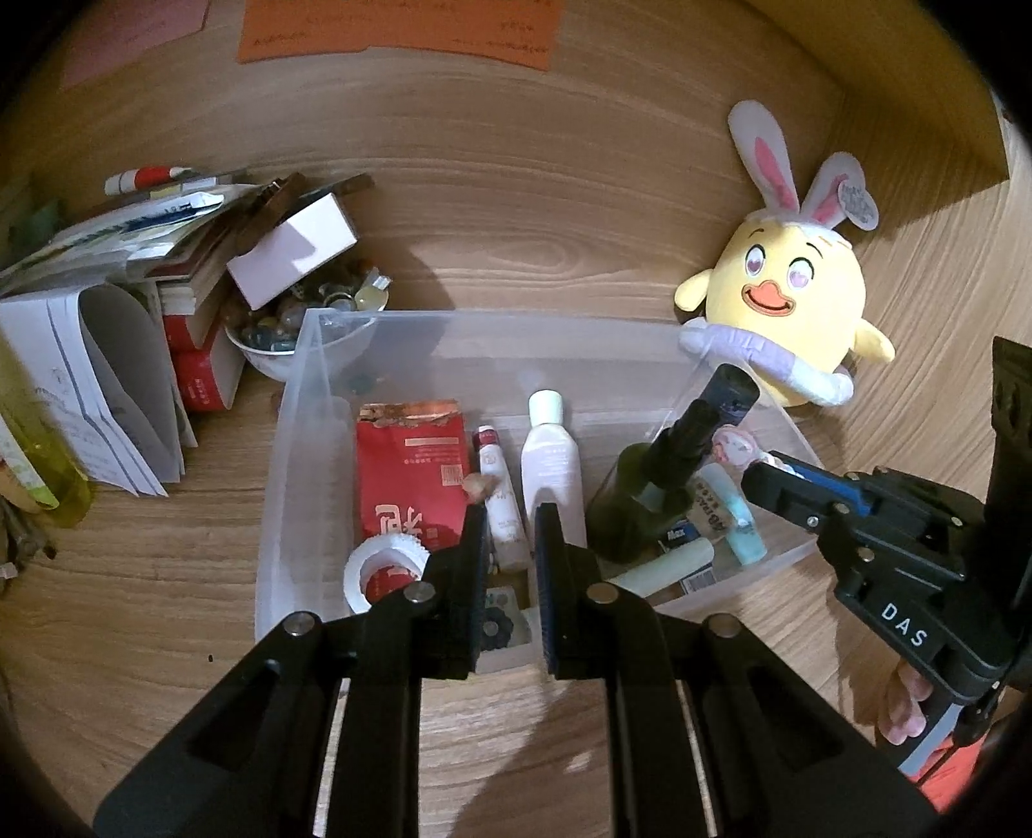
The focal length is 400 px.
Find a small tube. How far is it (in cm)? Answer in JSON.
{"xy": [500, 510], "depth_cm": 18.5}
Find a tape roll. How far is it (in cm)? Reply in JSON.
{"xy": [378, 562], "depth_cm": 14.3}
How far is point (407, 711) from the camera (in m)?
0.05
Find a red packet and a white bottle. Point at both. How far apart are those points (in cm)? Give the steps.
Red packet: at (413, 465), depth ≈ 18.3 cm
White bottle: at (551, 465), depth ≈ 21.2 cm
Offset across the image ≈ 6.8 cm
Depth offset = 21.2 − 18.3 = 2.9 cm
Straight-line distance = √(offset across the image² + depth offset²) = √(6.8² + 2.9²) = 7.4 cm
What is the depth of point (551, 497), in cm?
19.9
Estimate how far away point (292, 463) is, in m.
0.12
